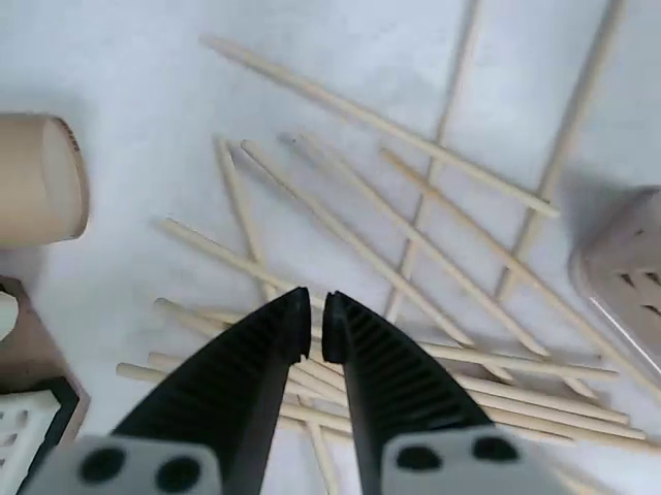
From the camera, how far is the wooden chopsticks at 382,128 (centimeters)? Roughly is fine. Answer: Approx. 23 centimeters
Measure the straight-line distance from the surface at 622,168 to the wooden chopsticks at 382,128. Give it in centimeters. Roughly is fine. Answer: Approx. 12 centimeters
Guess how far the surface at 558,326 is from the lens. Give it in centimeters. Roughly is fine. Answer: Approx. 22 centimeters
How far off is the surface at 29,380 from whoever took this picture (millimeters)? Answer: Approx. 203 millimeters
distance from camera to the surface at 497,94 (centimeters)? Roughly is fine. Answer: Approx. 24 centimeters
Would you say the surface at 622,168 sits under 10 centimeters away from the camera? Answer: No
